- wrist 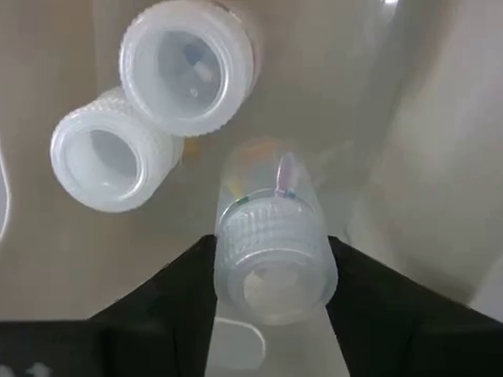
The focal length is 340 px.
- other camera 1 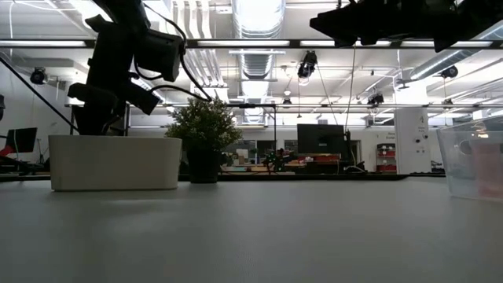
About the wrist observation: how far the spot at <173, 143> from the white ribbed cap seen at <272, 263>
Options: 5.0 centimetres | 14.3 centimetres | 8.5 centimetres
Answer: 5.0 centimetres
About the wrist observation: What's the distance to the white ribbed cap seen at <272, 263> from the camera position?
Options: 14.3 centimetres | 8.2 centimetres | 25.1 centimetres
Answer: 8.2 centimetres
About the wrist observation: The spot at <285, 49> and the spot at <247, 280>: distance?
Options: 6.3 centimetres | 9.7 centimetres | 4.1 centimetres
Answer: 9.7 centimetres
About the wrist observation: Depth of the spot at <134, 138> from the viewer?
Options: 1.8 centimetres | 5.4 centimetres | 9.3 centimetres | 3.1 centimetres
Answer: 9.3 centimetres
